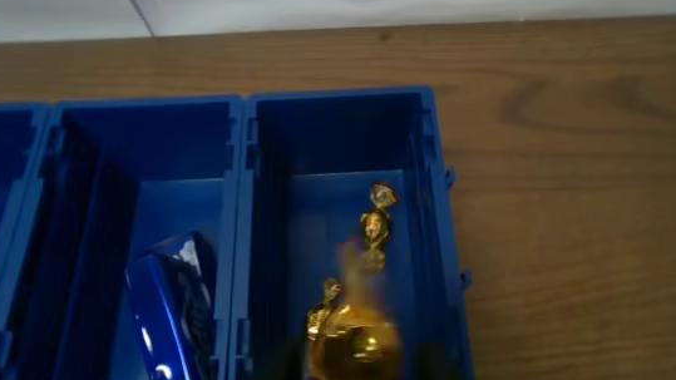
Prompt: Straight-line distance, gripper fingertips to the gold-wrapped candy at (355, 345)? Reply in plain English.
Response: The gap from the gripper tips to the gold-wrapped candy at (355, 345) is around 1.1 centimetres.

